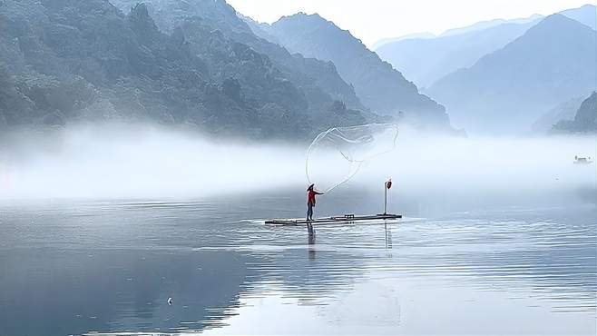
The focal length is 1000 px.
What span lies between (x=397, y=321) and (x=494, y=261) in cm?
1437

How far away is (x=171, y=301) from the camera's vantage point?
3491cm

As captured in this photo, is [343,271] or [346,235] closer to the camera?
[343,271]

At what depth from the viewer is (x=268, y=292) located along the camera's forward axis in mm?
36594

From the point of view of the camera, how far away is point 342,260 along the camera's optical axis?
45.3m

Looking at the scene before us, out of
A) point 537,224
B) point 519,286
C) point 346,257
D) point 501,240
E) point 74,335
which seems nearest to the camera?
point 74,335

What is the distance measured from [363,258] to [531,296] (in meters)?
12.1

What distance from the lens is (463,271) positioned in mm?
41156

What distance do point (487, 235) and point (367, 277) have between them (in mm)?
20123

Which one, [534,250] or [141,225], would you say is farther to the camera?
[141,225]

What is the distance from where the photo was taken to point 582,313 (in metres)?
31.6

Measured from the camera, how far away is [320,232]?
59.0 m

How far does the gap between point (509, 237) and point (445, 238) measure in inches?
149

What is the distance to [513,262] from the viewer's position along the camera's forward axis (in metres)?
43.9

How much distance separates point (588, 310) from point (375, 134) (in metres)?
36.3

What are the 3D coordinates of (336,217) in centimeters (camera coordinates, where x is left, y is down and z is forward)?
(-255, 335, 6750)

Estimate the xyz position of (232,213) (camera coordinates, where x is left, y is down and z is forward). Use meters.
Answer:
(5.23, 3.64, 79.19)

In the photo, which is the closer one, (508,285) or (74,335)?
(74,335)

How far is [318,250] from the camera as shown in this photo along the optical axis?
49.3m

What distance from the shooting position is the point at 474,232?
199ft

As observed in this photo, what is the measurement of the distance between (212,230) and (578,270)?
92.3ft

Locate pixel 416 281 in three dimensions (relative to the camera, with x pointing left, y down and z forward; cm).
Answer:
(-455, 434, 3834)

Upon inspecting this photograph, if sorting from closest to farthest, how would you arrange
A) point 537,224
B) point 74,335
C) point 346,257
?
point 74,335, point 346,257, point 537,224
